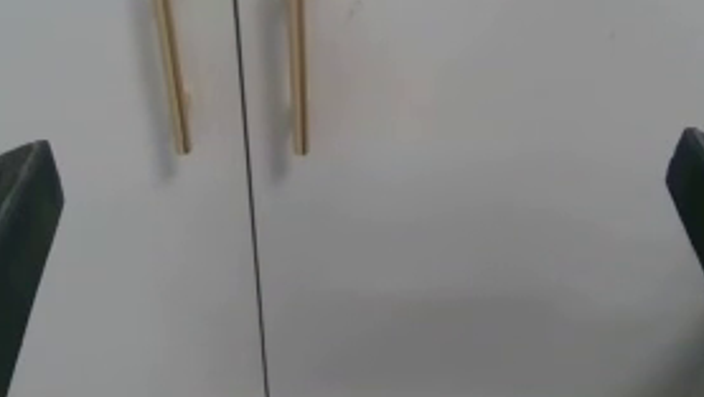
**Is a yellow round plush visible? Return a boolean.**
False

**camera to the cabinet doors at pixel (517, 115) distance pls**
537 mm.

